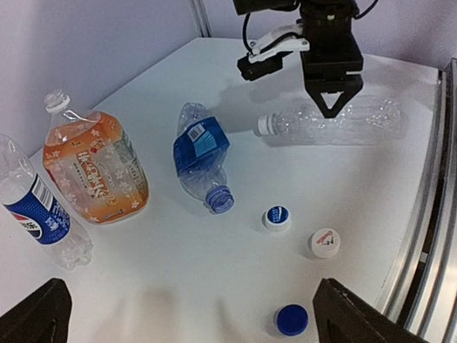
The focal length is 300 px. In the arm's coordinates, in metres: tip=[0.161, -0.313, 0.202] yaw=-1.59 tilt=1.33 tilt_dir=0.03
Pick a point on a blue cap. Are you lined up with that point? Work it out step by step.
Blue cap: pixel (292, 319)
Going straight down, the gripper lands: below the image
Error right in the image: about 0.057 m
Error up in the image: about 0.042 m
Image right, in the arm's axes = (cos(yaw), sin(yaw)) = (cos(-1.59), sin(-1.59)) = (-0.019, -1.000)
Image up, in the arm's axes = (-sin(yaw), cos(yaw)) = (1.000, -0.019)
Move = error right * image right + error up * image up = 0.057 * (-0.019, -1.000) + 0.042 * (1.000, -0.019) = (0.041, -0.058) m
Target = tip + move = (0.161, -0.313) + (0.041, -0.058) = (0.202, -0.371) m
Distance to move = sqrt(0.041^2 + (-0.058)^2) = 0.071 m
Lined up (within 0.02 m)? 0.071 >= 0.02, so no
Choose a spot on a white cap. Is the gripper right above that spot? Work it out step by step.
White cap: pixel (325, 239)
Going straight down, the gripper lands: below the image
Error right in the image: about 0.108 m
Error up in the image: about 0.120 m
Image right, in the arm's axes = (cos(yaw), sin(yaw)) = (cos(-1.59), sin(-1.59)) = (-0.019, -1.000)
Image up, in the arm's axes = (-sin(yaw), cos(yaw)) = (1.000, -0.019)
Move = error right * image right + error up * image up = 0.108 * (-0.019, -1.000) + 0.120 * (1.000, -0.019) = (0.118, -0.110) m
Target = tip + move = (0.161, -0.313) + (0.118, -0.110) = (0.279, -0.423) m
Distance to move = sqrt(0.118^2 + (-0.110)^2) = 0.161 m
Lined up (within 0.02 m)? 0.161 >= 0.02, so no
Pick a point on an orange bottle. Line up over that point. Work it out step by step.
Orange bottle: pixel (90, 157)
Going straight down, the gripper lands: below the image
Error right in the image: about -0.146 m
Error up in the image: about 0.221 m
Image right, in the arm's axes = (cos(yaw), sin(yaw)) = (cos(-1.59), sin(-1.59)) = (-0.019, -1.000)
Image up, in the arm's axes = (-sin(yaw), cos(yaw)) = (1.000, -0.019)
Move = error right * image right + error up * image up = -0.146 * (-0.019, -1.000) + 0.221 * (1.000, -0.019) = (0.224, 0.142) m
Target = tip + move = (0.161, -0.313) + (0.224, 0.142) = (0.385, -0.171) m
Distance to move = sqrt(0.224^2 + 0.142^2) = 0.265 m
Lined up to begin with (within 0.02 m)? 0.265 >= 0.02, so no
